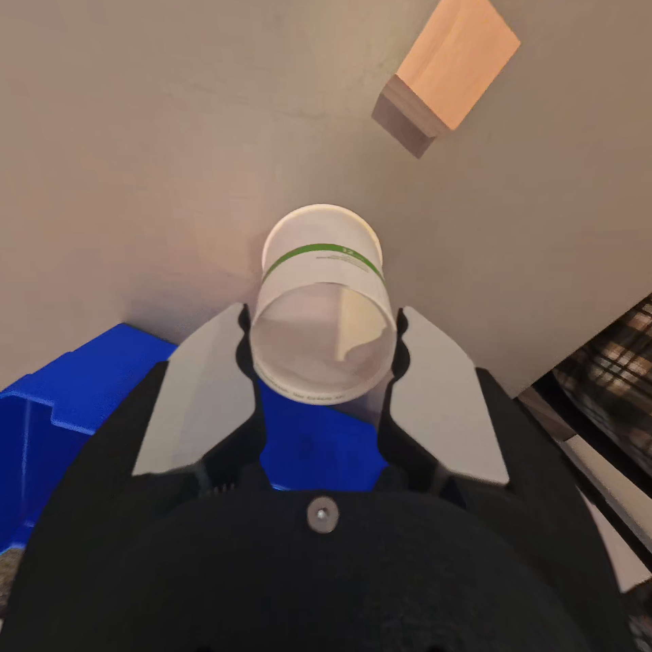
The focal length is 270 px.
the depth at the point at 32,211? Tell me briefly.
The point at 32,211 lies at roughly 19 centimetres from the camera.
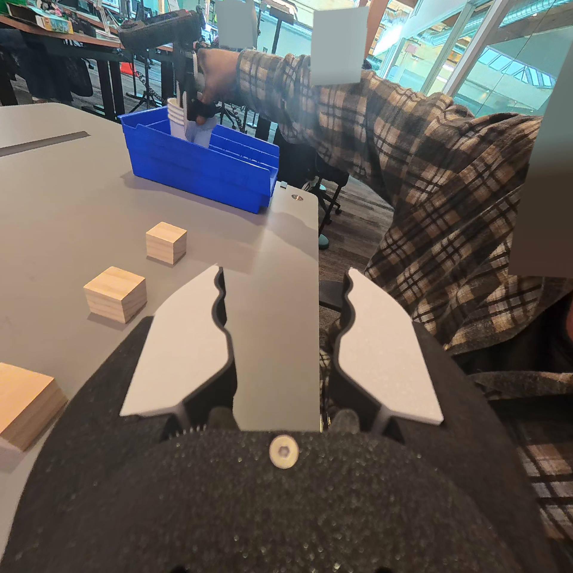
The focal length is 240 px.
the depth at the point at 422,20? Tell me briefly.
The point at 422,20 lies at roughly 428 centimetres from the camera.
